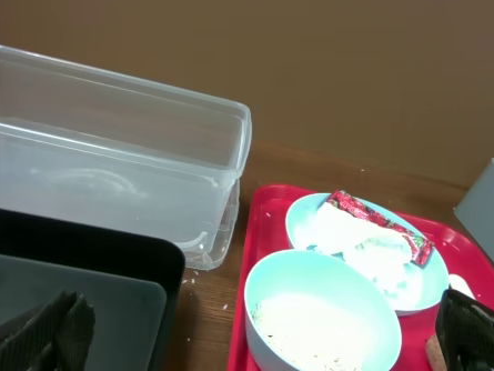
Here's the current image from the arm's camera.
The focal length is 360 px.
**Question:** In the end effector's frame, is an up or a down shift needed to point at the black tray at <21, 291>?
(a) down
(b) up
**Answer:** a

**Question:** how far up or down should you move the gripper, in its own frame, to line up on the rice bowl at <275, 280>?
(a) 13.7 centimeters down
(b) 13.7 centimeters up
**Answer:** a

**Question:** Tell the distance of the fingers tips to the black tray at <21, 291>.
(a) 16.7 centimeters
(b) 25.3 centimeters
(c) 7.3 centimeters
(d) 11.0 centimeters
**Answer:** b

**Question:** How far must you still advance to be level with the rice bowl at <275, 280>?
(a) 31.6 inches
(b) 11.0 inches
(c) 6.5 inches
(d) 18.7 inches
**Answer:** c

